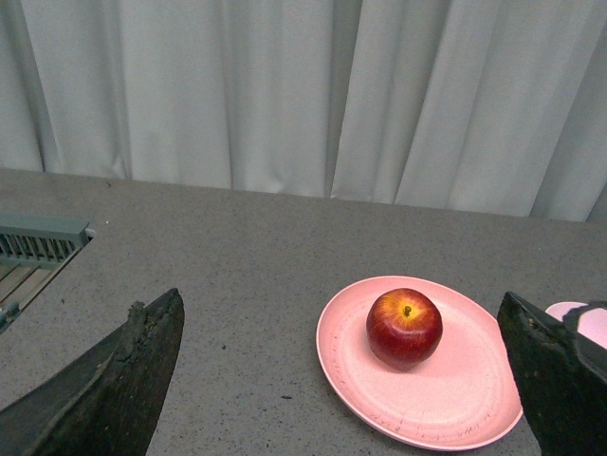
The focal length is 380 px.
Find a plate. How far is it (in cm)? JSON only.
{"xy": [454, 389], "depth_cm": 40.1}
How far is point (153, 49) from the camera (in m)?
0.638
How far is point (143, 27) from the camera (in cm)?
62.0
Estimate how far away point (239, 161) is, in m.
0.747
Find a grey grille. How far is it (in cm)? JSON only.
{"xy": [37, 241], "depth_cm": 63.2}
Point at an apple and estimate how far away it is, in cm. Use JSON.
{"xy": [403, 328], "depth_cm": 38.5}
